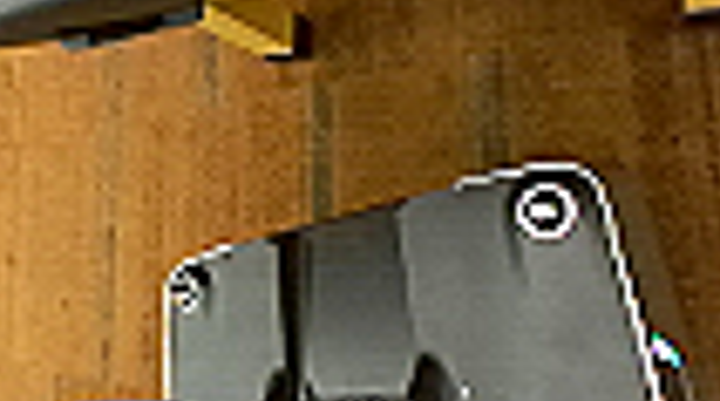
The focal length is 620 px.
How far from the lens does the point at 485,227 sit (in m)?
0.679

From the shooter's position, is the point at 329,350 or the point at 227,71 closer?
the point at 329,350

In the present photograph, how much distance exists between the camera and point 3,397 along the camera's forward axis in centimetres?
162.6

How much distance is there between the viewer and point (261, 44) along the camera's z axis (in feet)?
3.501

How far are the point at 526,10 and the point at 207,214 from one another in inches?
28.79

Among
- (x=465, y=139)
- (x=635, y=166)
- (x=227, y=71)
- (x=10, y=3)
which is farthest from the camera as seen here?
(x=227, y=71)

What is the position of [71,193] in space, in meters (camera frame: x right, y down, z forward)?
(-0.753, -0.017, 1.537)

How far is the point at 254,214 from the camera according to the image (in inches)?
47.52

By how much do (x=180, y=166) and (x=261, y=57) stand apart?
1.016 feet

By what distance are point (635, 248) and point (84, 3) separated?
1.846ft

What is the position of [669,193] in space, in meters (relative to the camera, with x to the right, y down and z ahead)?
(0.406, -0.010, 0.860)

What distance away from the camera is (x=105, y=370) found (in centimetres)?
140.4

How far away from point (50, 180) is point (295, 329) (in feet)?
3.626

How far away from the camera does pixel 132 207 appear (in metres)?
1.402

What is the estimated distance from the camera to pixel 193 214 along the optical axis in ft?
4.248

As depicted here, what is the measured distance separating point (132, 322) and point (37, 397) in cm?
43.2

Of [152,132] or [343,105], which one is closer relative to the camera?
[343,105]

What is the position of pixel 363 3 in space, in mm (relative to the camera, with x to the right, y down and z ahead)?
(5, -362, 1120)

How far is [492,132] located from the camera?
3.222ft

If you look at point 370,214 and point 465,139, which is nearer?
point 370,214

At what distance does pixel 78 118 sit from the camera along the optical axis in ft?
5.089

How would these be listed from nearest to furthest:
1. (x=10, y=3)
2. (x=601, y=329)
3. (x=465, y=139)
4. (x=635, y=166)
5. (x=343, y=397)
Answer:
(x=10, y=3) < (x=601, y=329) < (x=343, y=397) < (x=635, y=166) < (x=465, y=139)

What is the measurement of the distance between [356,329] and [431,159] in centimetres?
36.3
